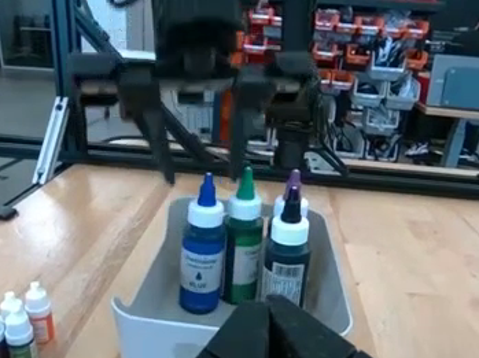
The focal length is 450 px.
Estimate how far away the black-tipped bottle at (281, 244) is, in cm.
34.0
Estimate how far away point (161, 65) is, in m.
0.325
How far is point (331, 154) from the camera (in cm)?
72.0
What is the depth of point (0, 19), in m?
4.579
